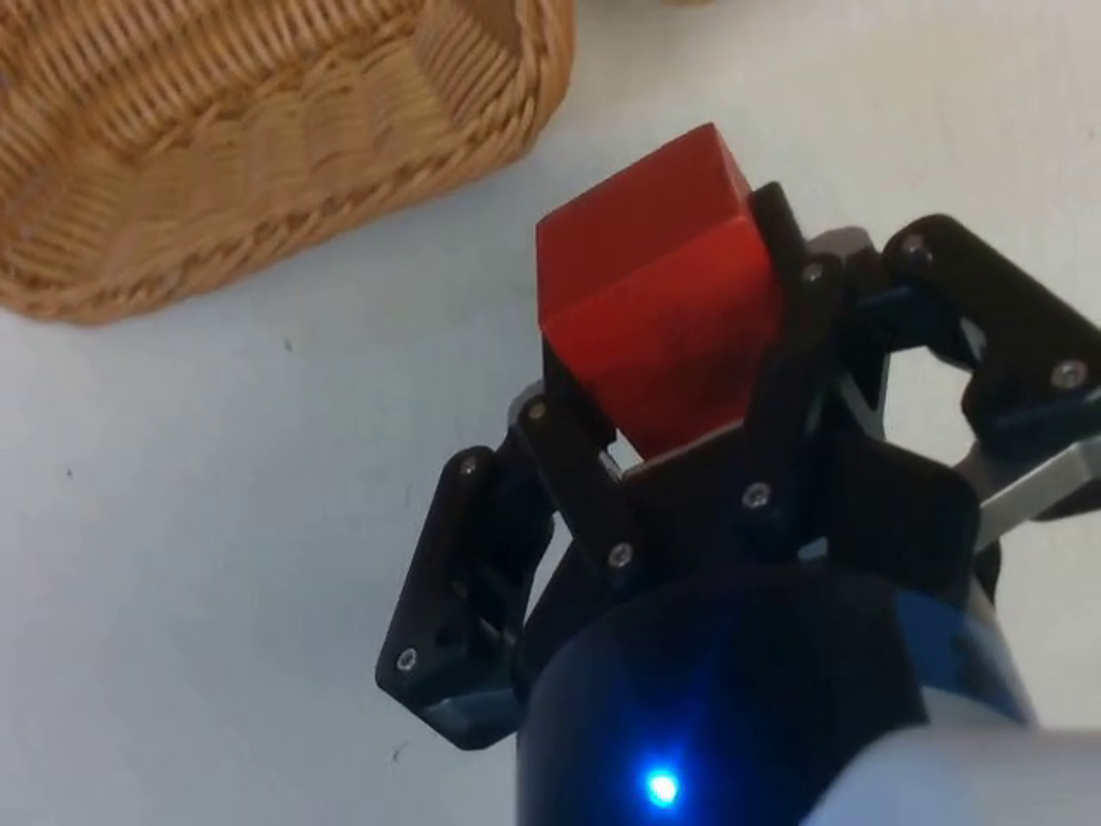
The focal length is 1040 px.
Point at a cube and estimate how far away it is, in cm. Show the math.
Location: (652, 302)
Edges: (561, 361), (766, 247)
Size in pixels = sqrt((766 - 561)**2 + (361 - 247)**2) = 235 px
Real size ~ 4.2 cm
Depth = focal length * real size / size in pixels = 1040 * 4.2 / 235 = 18.6 cm
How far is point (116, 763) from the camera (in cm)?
54.6
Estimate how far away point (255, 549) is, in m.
0.464
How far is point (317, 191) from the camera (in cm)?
31.0
